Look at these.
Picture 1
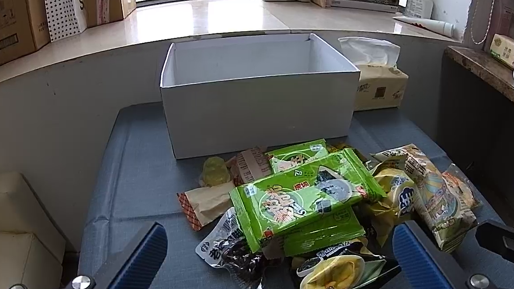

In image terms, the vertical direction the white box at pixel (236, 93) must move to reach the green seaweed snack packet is down.
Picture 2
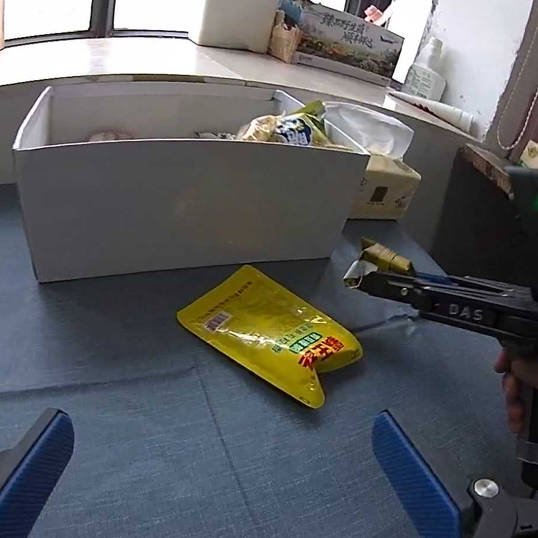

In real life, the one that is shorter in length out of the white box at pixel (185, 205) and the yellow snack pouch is the yellow snack pouch.
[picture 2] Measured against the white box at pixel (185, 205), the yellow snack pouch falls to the right in the image.
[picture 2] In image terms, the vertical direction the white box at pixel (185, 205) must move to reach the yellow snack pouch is down.
